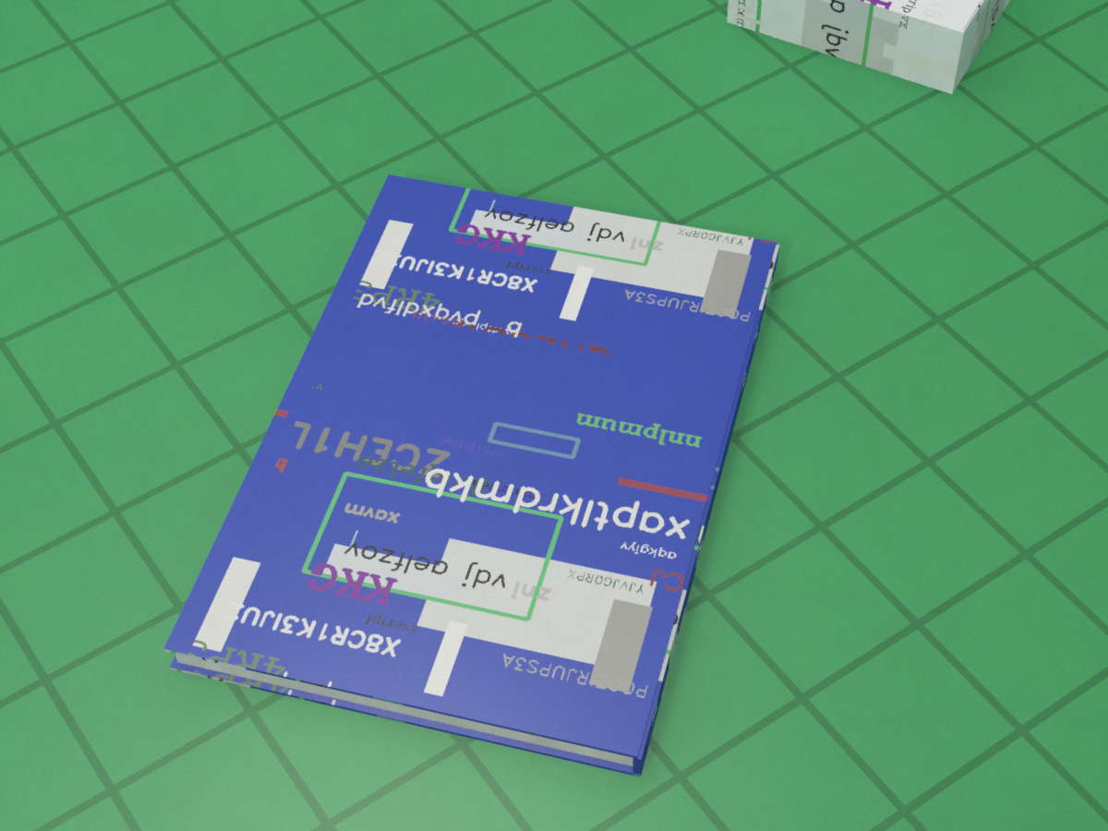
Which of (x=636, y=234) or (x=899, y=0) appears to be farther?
(x=899, y=0)

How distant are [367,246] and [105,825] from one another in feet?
0.661

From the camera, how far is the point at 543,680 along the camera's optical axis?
1.573 ft

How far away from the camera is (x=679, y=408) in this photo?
1.763ft

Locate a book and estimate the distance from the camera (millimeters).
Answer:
(489,475), 523 millimeters

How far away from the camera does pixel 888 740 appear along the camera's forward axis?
478 mm

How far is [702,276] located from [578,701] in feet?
0.509

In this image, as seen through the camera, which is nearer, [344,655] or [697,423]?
[344,655]

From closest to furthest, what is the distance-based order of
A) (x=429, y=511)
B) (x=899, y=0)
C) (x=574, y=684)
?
(x=574, y=684) → (x=429, y=511) → (x=899, y=0)

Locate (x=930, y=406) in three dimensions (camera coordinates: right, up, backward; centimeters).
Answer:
(11.1, 0.3, -54.9)

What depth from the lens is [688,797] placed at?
468 mm

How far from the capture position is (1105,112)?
63.1 centimetres

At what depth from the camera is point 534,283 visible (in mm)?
570

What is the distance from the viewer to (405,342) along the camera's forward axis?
21.87 inches

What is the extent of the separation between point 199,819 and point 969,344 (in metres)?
0.266

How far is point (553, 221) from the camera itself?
0.588m

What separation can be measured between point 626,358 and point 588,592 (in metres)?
0.084

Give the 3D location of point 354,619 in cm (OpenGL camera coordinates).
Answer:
(-5.3, -5.4, -49.2)
